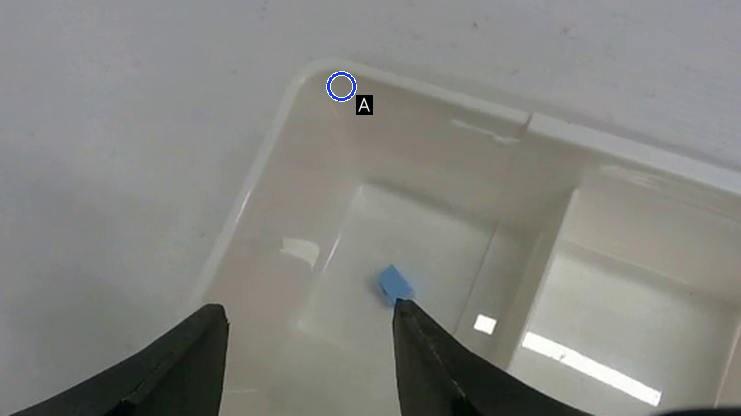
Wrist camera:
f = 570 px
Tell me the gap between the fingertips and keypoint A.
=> ~9.4 cm
